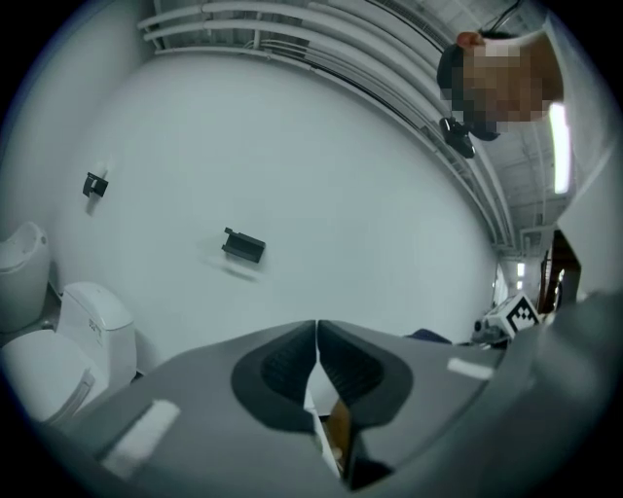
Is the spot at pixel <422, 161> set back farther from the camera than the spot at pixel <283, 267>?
yes
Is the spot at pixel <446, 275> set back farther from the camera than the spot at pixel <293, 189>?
yes
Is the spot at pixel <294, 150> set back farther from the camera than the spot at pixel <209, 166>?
yes
